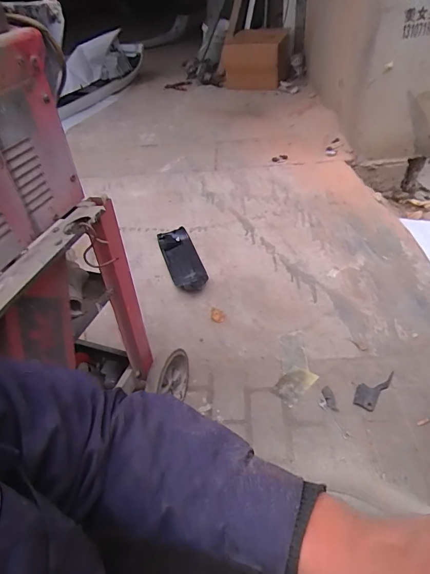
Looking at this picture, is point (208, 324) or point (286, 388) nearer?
point (286, 388)

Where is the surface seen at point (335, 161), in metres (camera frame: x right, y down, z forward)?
(0.513, -0.530, 1.594)

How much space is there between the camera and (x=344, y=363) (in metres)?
1.088

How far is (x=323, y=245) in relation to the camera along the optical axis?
1.362 meters

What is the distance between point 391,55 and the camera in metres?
1.319

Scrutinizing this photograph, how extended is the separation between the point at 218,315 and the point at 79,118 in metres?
1.753

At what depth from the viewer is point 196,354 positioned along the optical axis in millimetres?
1156

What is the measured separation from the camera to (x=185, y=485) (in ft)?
1.010

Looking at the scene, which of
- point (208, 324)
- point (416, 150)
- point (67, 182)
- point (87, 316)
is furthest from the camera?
point (416, 150)

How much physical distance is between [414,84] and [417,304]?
2.709 feet

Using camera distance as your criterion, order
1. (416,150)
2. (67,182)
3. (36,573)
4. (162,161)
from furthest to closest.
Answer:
1. (162,161)
2. (416,150)
3. (67,182)
4. (36,573)

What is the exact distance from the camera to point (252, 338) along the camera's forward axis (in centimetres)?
116.6

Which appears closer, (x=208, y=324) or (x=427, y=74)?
(x=208, y=324)

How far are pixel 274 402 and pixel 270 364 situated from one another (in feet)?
0.407

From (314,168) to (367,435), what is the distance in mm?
1090

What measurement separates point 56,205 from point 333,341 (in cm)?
85.4

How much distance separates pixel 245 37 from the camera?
2487mm

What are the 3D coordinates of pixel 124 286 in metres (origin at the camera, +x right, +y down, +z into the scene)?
(-0.191, -0.001, 0.798)

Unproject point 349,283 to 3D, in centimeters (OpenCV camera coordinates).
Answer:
(44.9, -1.3, 125.2)

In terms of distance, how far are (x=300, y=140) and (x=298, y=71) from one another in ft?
3.515

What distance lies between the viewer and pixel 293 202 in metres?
1.487

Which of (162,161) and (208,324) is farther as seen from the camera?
(162,161)

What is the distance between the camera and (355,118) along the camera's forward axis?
1.612m
